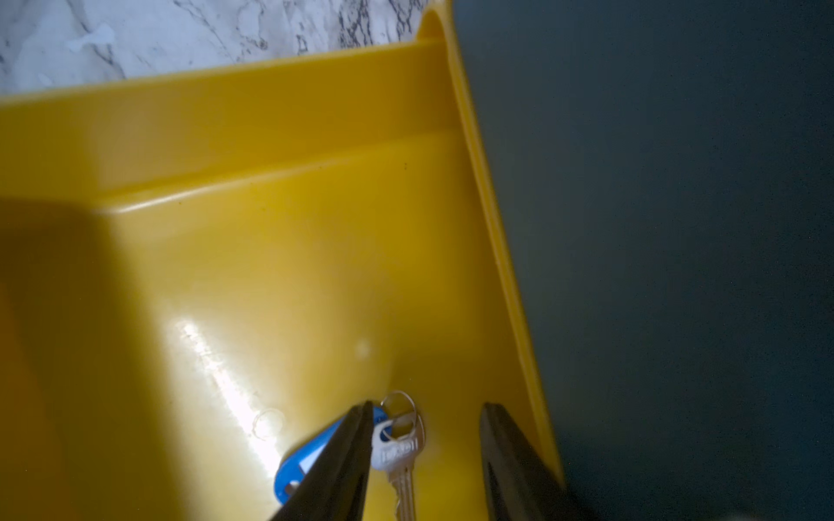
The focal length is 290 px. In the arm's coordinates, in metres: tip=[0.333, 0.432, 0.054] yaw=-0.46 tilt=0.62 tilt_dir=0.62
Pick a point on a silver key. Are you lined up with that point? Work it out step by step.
Silver key: pixel (400, 455)
Going straight down, the gripper lands at: (395, 387)
Gap right in the picture ~ 0.001 m
Gap up in the picture ~ -0.024 m
Picture right, in the arm's axes = (cos(yaw), sin(yaw)) = (cos(-0.46), sin(-0.46)) = (0.896, -0.444)
Picture up, in the arm's axes = (-sin(yaw), cos(yaw)) = (0.444, 0.896)
Move = gap right * picture right + gap up * picture up = 0.001 * (0.896, -0.444) + (-0.024) * (0.444, 0.896) = (-0.010, -0.022) m
Target = tip + move = (0.333, 0.432) + (-0.010, -0.022) = (0.323, 0.410) m
Distance to move = sqrt((-0.010)**2 + (-0.022)**2) = 0.024 m
Lined up (within 0.02 m)? 0.024 >= 0.02, so no
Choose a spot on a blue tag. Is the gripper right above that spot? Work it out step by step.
Blue tag: pixel (293, 471)
Going straight down, the gripper lands at: (395, 387)
Gap right in the picture ~ -0.040 m
Gap up in the picture ~ -0.027 m
Picture right, in the arm's axes = (cos(yaw), sin(yaw)) = (cos(-0.46), sin(-0.46)) = (0.896, -0.444)
Picture up, in the arm's axes = (-sin(yaw), cos(yaw)) = (0.444, 0.896)
Move = gap right * picture right + gap up * picture up = -0.040 * (0.896, -0.444) + (-0.027) * (0.444, 0.896) = (-0.048, -0.006) m
Target = tip + move = (0.333, 0.432) + (-0.048, -0.006) = (0.285, 0.426) m
Distance to move = sqrt((-0.048)**2 + (-0.006)**2) = 0.048 m
Lined up (within 0.02 m)? 0.048 >= 0.02, so no
